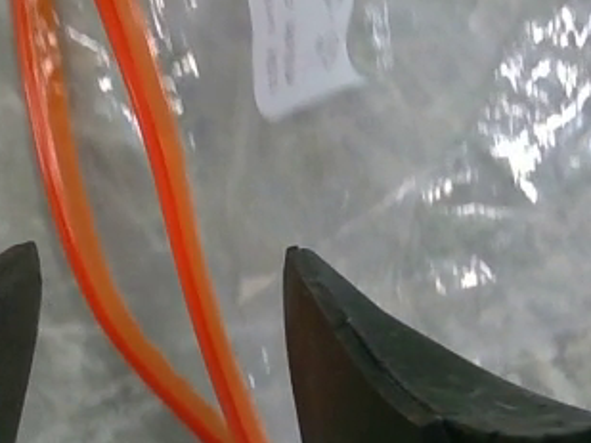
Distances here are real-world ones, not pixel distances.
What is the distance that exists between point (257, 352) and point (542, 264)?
12.4 centimetres

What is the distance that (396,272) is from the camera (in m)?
0.30

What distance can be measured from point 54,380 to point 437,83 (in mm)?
178

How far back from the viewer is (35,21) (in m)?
0.23

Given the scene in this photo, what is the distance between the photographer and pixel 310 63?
22.5 cm

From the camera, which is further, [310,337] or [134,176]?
[134,176]

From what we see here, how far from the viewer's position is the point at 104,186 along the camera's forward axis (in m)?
0.25

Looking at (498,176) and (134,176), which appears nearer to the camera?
(134,176)

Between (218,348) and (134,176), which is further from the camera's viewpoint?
(134,176)

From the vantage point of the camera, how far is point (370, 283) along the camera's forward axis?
0.973 feet

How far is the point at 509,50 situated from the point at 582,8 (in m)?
0.04

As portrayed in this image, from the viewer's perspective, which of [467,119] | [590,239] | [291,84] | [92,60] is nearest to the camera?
[291,84]

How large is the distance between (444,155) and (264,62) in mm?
117

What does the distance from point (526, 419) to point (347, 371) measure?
0.02 metres

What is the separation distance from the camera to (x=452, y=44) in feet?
0.96

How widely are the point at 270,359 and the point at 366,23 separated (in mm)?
130

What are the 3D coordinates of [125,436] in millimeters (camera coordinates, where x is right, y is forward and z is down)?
(-62, 271, 78)

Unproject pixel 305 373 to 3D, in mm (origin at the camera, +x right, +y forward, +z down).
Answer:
(1, 124, 24)

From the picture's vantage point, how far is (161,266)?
265 millimetres

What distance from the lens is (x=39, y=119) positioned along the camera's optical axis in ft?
0.78

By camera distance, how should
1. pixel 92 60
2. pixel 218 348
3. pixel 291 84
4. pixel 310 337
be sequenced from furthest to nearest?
pixel 92 60
pixel 291 84
pixel 218 348
pixel 310 337

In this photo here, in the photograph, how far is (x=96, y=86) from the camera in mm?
246

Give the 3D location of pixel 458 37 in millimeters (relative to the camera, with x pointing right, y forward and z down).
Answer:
(61, 292, -70)
